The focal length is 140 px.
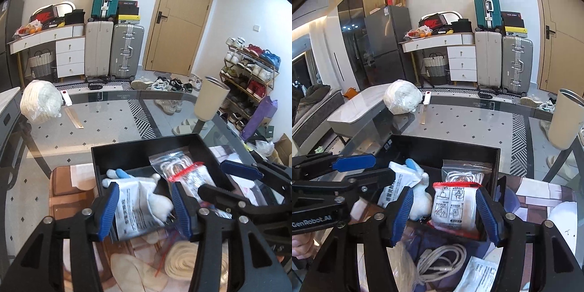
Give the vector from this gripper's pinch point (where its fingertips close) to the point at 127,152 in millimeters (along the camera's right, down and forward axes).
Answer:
(-26, -29, 64)

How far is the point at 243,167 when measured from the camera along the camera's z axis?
0.14 m

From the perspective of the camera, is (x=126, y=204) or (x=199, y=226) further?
(x=126, y=204)

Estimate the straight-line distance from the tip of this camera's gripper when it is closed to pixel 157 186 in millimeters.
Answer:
91

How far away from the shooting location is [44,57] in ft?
3.28

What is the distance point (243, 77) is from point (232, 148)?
1412mm

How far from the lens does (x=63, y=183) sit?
194mm

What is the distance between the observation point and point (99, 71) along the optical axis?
4.511 ft

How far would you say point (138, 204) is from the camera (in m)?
0.17

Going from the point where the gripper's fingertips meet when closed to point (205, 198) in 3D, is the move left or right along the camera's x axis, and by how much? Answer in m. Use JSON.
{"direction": "right", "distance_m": 0.060}

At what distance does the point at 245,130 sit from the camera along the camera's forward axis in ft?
3.76

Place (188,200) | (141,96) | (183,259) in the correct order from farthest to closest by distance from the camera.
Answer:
(141,96) > (183,259) > (188,200)

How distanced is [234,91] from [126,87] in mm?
1291

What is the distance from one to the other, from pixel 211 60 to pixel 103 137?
88.24 inches

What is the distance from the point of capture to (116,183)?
0.378ft

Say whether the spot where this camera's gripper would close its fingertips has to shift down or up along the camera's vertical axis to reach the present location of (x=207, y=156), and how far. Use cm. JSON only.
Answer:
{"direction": "up", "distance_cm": 2.1}

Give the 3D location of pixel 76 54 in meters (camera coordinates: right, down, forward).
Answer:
(-0.759, -1.016, 1.129)

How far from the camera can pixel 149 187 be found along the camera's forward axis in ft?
0.58

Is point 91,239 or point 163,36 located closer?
point 91,239

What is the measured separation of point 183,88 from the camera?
153.1 cm

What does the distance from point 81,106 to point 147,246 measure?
368 millimetres

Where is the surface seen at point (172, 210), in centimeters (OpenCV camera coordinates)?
(4.0, 9.4, 18.4)

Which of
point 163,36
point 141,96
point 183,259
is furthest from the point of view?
point 163,36

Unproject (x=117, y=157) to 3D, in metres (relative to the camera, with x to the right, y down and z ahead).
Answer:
(-0.041, 0.016, 0.194)

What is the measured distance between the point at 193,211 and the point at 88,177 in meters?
0.19

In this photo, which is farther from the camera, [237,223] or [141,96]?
[141,96]

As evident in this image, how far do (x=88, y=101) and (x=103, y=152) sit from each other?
27.4 centimetres
